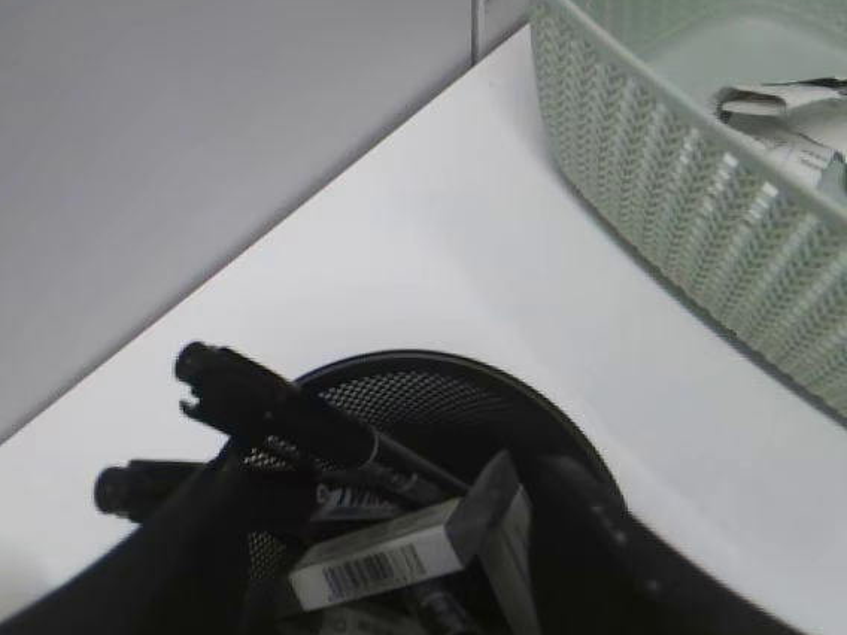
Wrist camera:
what's the forward distance to the eraser located at (407,549) from the fingertips along the approach axis
Report lengths in inches. -> About 0.5 inches
So if I just push forward from here, do I pass within 1.4 inches of the eraser located at (407,549)? (yes/no) -> Yes
